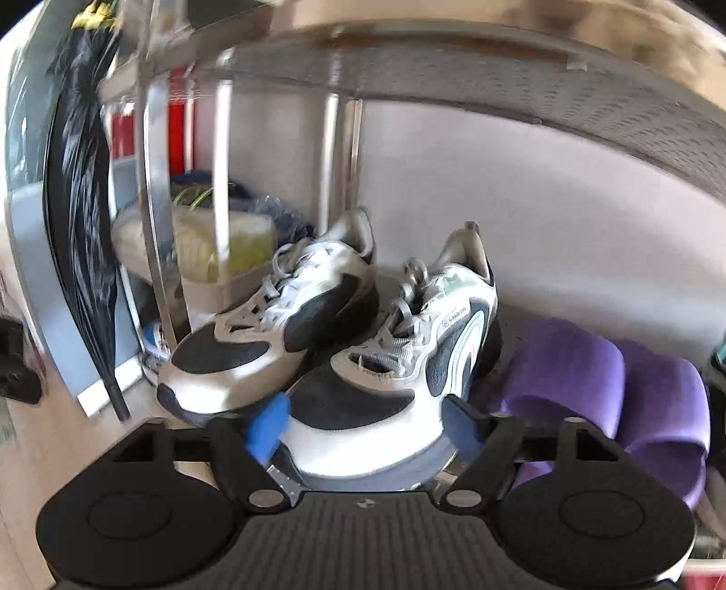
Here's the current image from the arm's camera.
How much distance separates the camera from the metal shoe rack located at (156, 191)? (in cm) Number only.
20.9

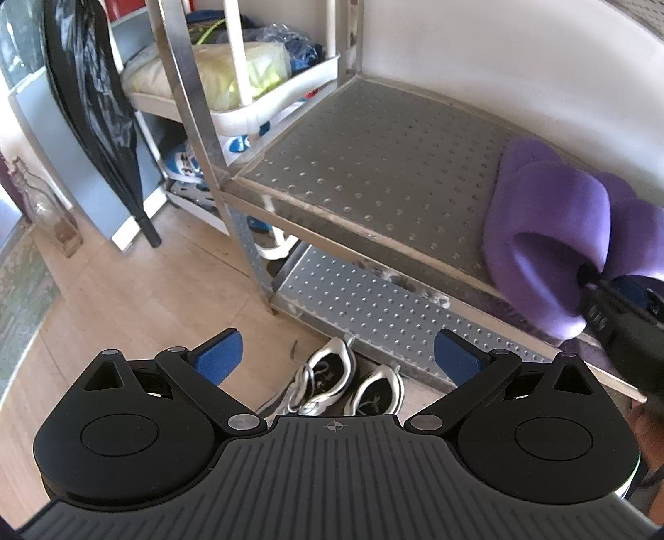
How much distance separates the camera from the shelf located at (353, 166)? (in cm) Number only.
29.1

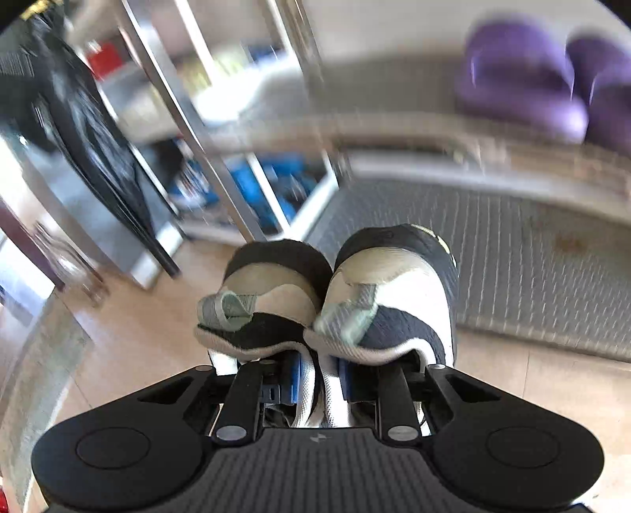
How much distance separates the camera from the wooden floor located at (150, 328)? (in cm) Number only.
54.7

